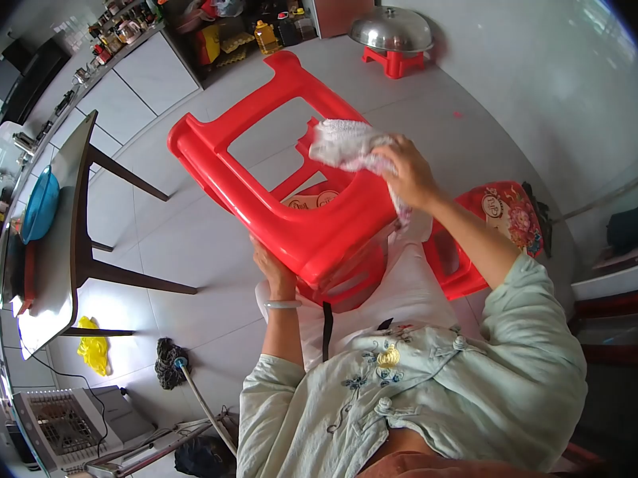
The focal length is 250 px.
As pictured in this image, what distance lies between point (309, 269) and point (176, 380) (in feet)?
4.086

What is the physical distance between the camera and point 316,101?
1.410 ft

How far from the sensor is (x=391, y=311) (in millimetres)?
592

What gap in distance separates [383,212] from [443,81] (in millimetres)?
1719

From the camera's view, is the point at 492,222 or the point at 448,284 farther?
the point at 448,284

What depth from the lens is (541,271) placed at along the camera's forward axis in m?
0.253

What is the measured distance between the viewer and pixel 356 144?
0.363 metres

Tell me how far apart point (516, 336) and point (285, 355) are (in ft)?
1.173

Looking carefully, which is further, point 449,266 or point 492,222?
point 449,266

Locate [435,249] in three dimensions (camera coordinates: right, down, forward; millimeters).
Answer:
(445, 40, 868)

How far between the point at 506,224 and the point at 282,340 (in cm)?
69.0

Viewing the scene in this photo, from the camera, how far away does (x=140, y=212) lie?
1410 millimetres

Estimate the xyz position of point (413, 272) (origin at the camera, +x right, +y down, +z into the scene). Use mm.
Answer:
(276, 96, 678)

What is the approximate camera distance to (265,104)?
41.8 centimetres

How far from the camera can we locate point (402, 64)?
1.341 metres

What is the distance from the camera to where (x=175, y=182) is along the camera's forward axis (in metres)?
1.426

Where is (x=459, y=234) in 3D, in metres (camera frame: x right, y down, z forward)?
(0.226, -0.008, 0.350)

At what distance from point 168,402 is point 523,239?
1932mm

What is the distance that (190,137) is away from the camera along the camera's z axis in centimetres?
42.9

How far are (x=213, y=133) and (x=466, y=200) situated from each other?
69.0 centimetres
